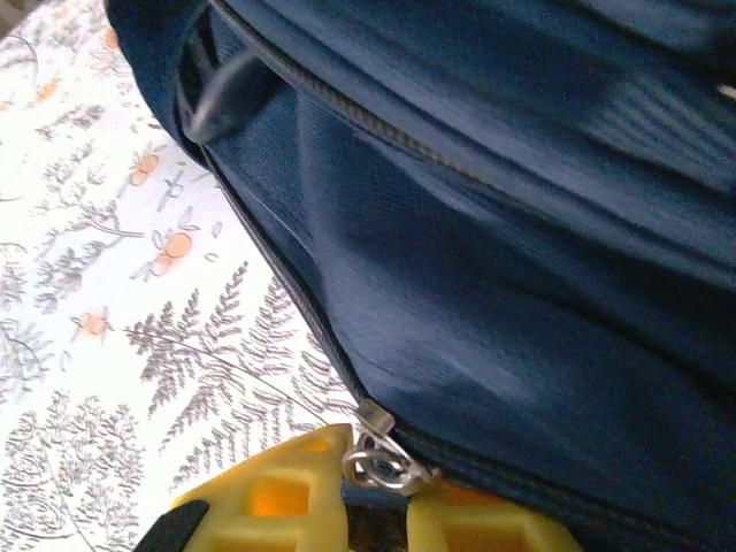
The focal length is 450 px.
Question: i need the depth for pixel (83, 240)
Answer: 20.0 cm

Question: Distance of pixel (275, 455) from the lens?
Answer: 7.6 cm

Question: Which one is more distant from the lens: pixel (177, 277) or pixel (194, 380)?
Answer: pixel (177, 277)

Question: What's the depth of pixel (128, 375) in this frame?
Answer: 15.7 cm

Question: Say the depth of pixel (22, 495).
Answer: 15.0 cm

Question: camera to pixel (29, 250) distance pls
Answer: 21.2 cm

